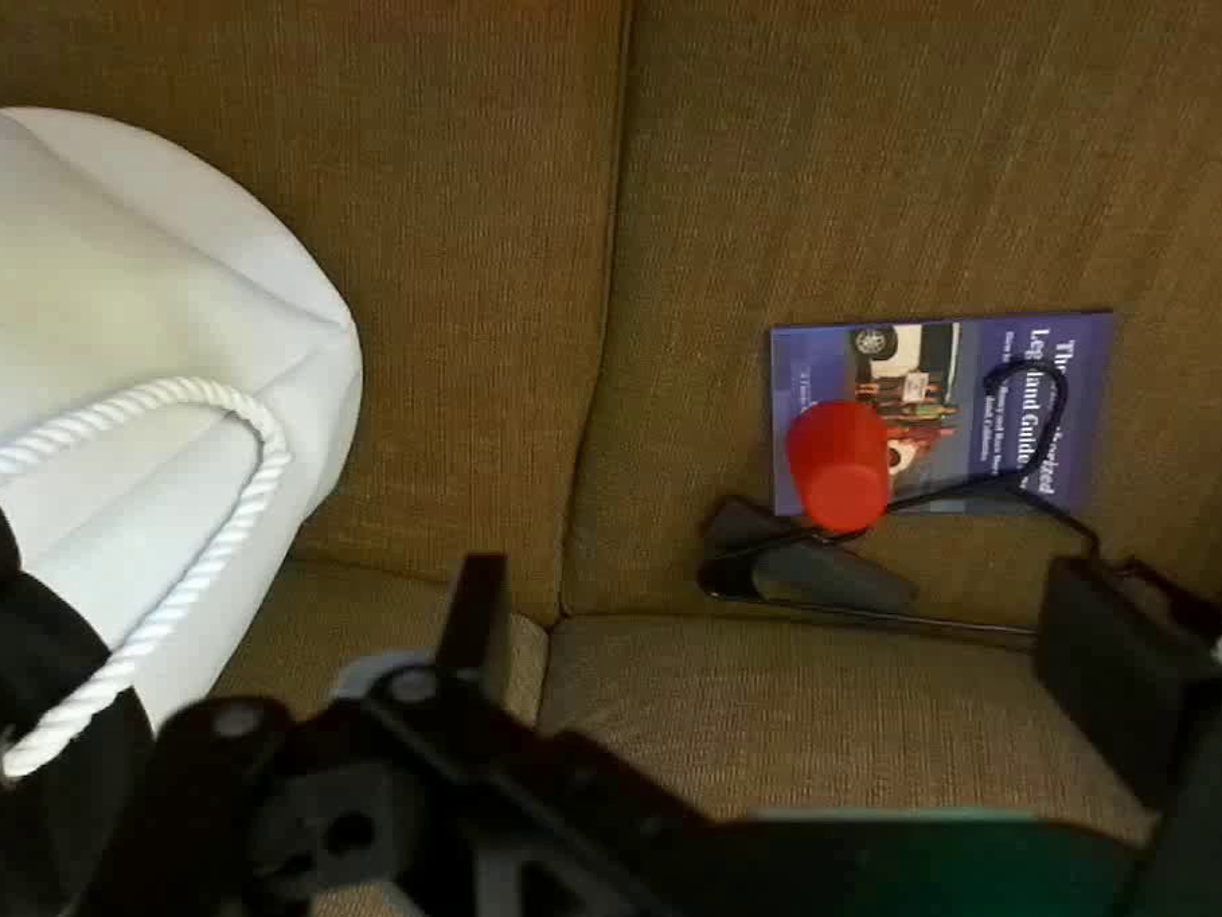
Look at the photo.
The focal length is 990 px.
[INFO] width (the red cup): 0.070 m
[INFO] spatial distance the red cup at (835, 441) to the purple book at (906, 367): 0.080 m
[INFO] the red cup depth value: 0.690 m
